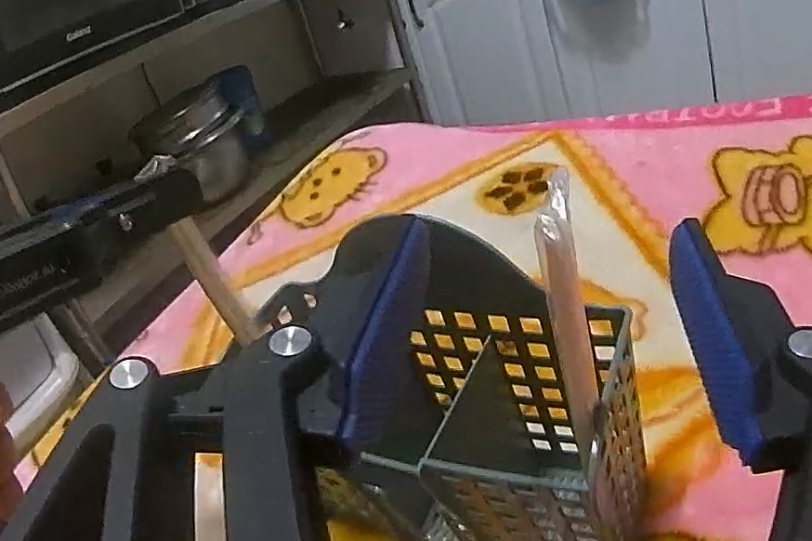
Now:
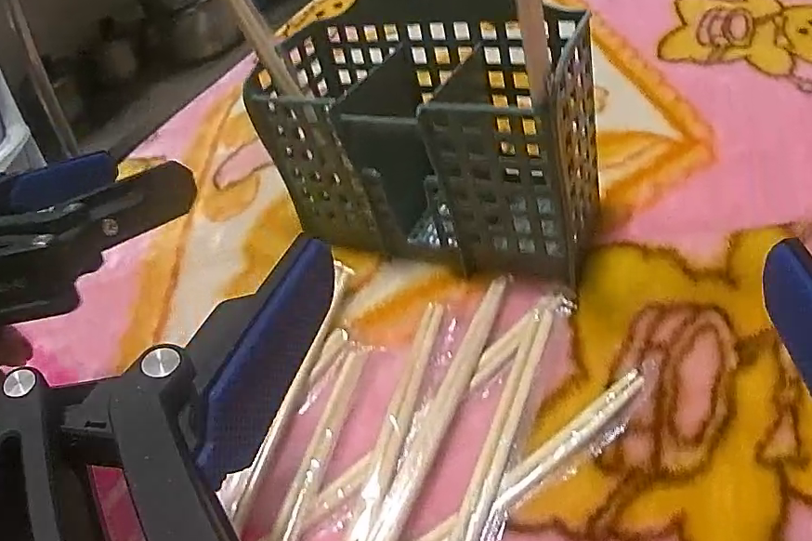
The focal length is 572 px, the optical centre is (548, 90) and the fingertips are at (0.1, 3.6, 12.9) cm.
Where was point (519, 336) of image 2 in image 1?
out of view
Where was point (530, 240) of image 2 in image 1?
out of view
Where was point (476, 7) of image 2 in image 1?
[484, 297]
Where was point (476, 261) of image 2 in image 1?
out of view
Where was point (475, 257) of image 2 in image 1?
out of view
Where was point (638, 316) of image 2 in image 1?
out of view
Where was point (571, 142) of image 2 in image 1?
[612, 464]
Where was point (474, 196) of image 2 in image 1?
[499, 526]
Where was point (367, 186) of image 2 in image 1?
[371, 497]
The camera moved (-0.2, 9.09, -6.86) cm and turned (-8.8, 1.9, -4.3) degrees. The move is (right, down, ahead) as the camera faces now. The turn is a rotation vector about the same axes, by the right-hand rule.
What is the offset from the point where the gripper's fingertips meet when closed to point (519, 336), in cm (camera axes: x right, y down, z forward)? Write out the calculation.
Same point in image 1: out of view, so can't triangulate
Depth by eye ≈ 25.5 cm
Right of the camera ≈ -1.4 cm
Down from the camera ≈ 11.7 cm
Offset = (right, down, depth) - fingertips = (-1.4, 11.7, 25.5) - (0.1, 3.6, 12.9) = (-1.5, 8.1, 12.6) cm
Between the fingers? no
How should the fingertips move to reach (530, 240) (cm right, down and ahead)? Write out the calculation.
Same point in image 1: out of view, so can't triangulate
Depth by eye ≈ 27.4 cm
Right of the camera = (x - centre x) * depth / focal length = (530 - 548) * 27.4 / 572 = -0.9 cm
Down from the camera = (y - centre y) * depth / focal length = (240 - 90) * 27.4 / 572 = 7.2 cm
Offset = (right, down, depth) - fingertips = (-0.9, 7.2, 27.4) - (0.1, 3.6, 12.9) = (-1.0, 3.6, 14.5) cm
Between the fingers? no
